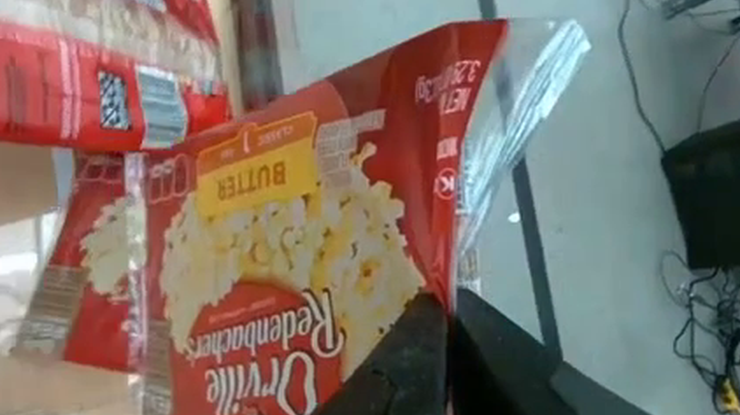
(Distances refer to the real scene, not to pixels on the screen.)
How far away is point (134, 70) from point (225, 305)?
14.8cm

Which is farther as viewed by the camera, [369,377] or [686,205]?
[686,205]

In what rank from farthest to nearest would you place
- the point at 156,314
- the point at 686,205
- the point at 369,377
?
the point at 686,205 > the point at 156,314 > the point at 369,377

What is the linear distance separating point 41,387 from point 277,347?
187 millimetres

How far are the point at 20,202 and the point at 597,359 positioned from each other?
173.1 centimetres

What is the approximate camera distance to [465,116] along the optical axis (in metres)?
0.109

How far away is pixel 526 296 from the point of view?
1.601m

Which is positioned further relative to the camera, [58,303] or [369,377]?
[58,303]

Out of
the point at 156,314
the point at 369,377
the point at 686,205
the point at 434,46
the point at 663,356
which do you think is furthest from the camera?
the point at 686,205

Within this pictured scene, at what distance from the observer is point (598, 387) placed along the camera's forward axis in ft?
0.216

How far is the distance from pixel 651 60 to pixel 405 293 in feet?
8.059

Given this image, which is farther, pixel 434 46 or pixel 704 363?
pixel 704 363

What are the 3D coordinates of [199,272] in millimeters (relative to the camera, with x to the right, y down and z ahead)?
(-48, 18, 159)

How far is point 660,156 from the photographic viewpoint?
2.116m

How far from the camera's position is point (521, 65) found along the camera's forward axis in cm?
11.3

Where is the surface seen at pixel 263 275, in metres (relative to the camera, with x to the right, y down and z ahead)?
(-0.026, 0.017, 0.140)

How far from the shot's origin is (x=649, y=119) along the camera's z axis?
2123 millimetres

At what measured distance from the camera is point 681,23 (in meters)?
2.407

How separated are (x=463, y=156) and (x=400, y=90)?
2.2cm

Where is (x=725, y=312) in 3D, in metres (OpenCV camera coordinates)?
(1.336, 0.396, 2.079)

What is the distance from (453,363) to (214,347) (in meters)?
0.082

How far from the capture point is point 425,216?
11.1cm

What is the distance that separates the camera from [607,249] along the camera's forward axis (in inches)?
72.23
